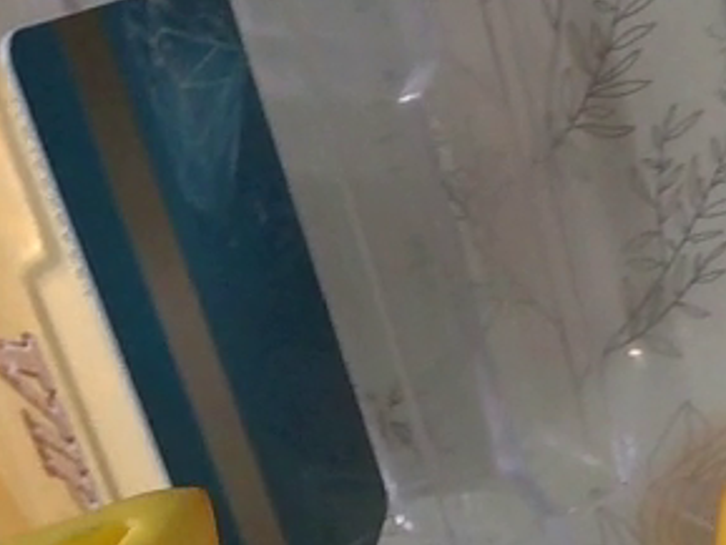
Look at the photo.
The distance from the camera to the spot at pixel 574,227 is 17 centimetres.
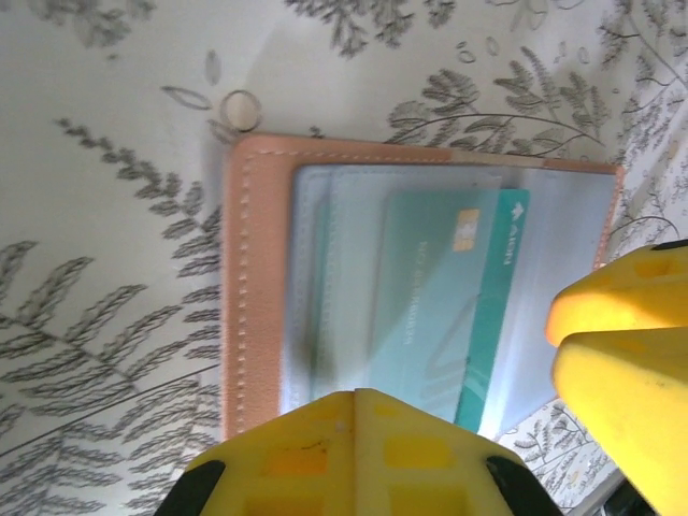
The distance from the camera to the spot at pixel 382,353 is 11 centimetres.
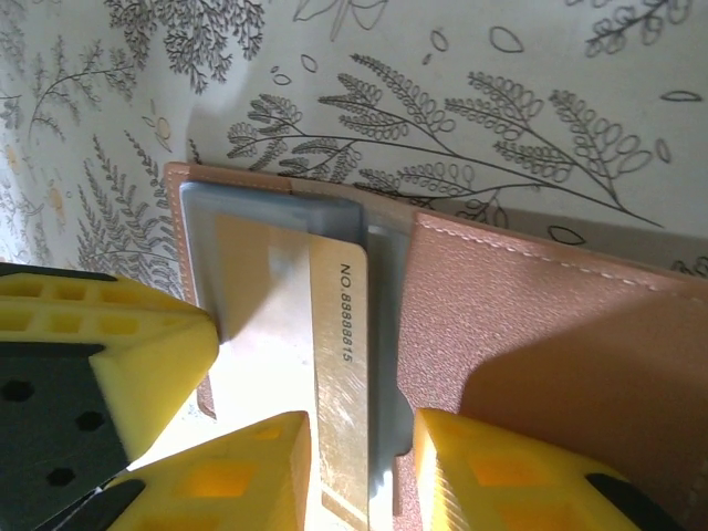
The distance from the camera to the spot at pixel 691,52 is 6 centimetres.
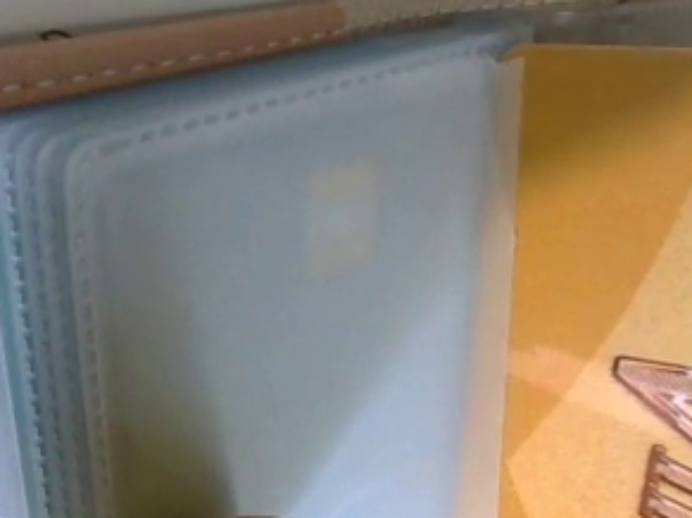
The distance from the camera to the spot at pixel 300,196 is 8 centimetres.
